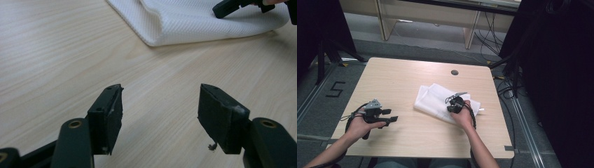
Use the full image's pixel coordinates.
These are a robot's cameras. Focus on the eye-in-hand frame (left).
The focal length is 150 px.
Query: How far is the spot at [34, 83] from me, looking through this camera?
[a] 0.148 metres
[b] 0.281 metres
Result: a
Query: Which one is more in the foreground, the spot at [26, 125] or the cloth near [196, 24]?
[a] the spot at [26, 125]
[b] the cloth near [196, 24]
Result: a
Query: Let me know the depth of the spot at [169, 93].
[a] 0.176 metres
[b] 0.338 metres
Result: a
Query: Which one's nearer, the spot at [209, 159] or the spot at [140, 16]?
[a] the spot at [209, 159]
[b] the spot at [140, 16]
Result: a
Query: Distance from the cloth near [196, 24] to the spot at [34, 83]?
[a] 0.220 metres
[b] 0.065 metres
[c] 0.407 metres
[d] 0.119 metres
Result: a
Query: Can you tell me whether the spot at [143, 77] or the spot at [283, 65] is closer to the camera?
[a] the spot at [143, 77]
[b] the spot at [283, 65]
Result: a
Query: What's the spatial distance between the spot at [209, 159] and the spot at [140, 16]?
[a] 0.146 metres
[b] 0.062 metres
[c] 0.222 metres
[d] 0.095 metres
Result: c
